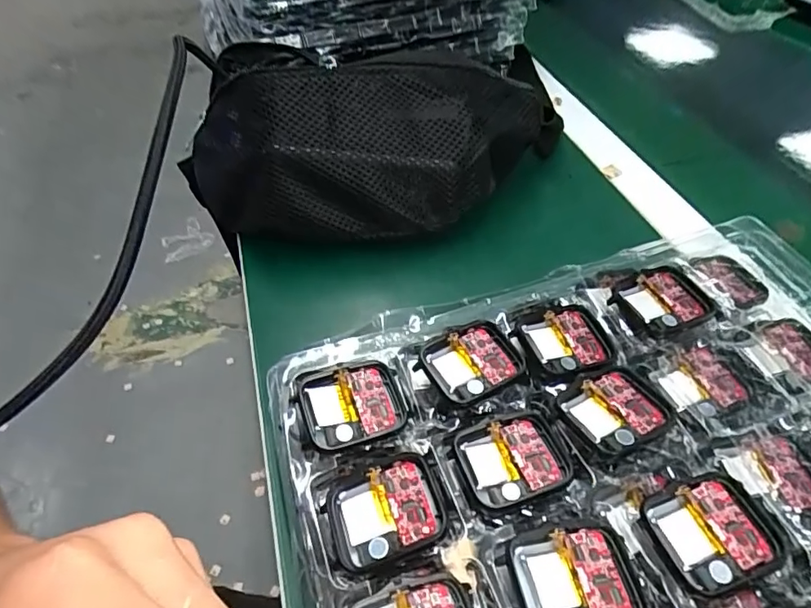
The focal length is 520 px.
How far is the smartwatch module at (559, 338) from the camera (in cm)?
25.4
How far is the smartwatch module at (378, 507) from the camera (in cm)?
20.1
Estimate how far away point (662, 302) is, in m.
0.262
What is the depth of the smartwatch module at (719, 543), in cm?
19.5
